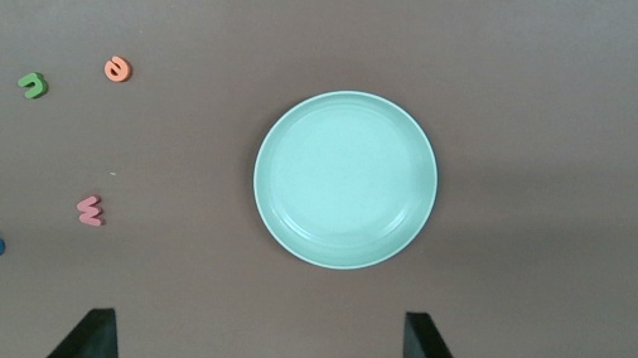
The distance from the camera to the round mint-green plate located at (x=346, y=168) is 546 mm.
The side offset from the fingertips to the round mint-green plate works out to 69 mm right.
